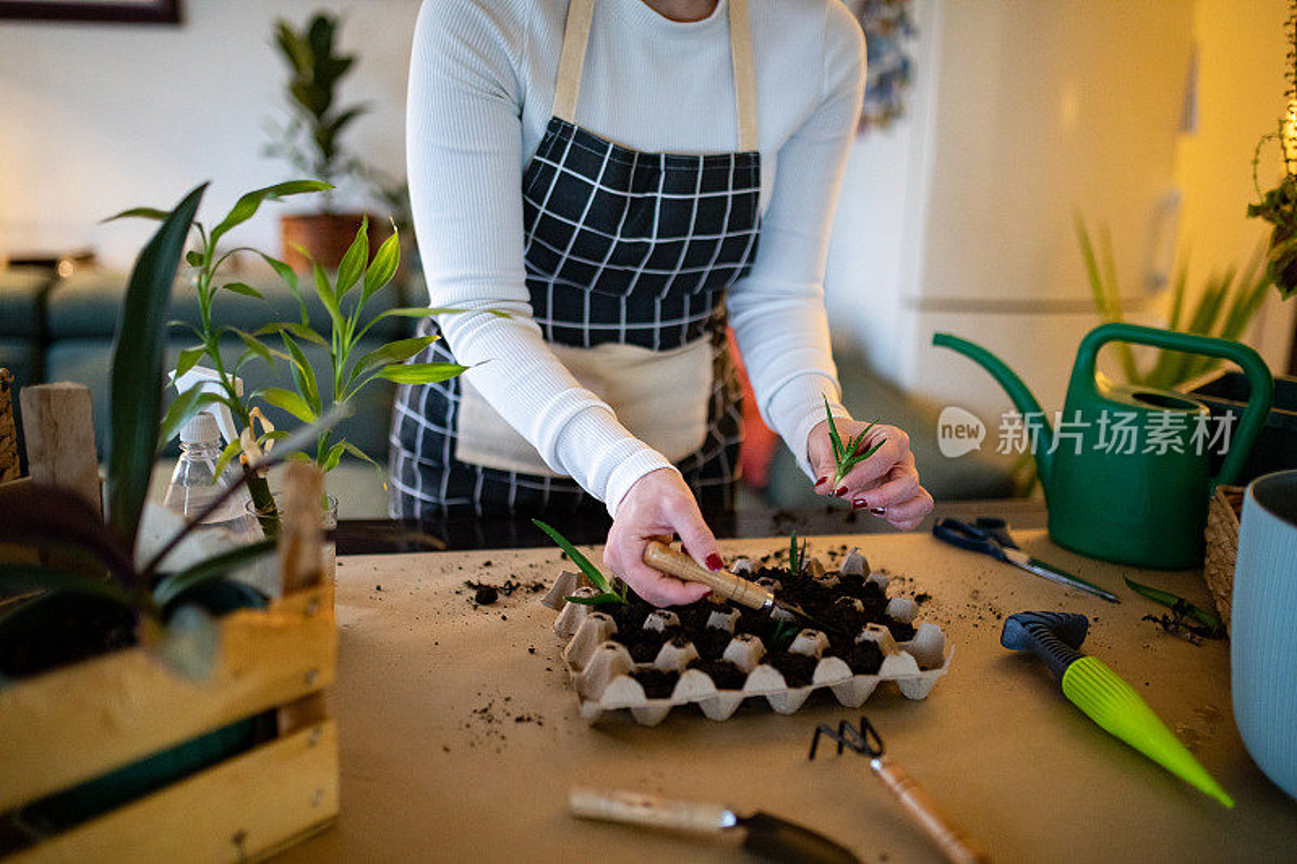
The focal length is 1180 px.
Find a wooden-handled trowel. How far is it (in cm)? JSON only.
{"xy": [723, 582], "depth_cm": 86.5}
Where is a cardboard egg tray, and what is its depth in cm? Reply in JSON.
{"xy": [744, 652], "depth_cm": 82.5}
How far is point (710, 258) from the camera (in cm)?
126.3
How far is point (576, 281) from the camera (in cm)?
125.0
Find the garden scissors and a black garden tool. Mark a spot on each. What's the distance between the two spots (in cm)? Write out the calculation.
Garden scissors: pixel (1009, 555), depth ≈ 108.8 cm
Black garden tool: pixel (714, 821), depth ≈ 69.3 cm
Difference in the image plane ≈ 31.4 cm
Depth difference = 108.8 − 69.3 = 39.5 cm
Straight-line distance = √(difference in the image plane² + depth difference²) = √(31.4² + 39.5²) = 50.5 cm
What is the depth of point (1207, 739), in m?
0.812
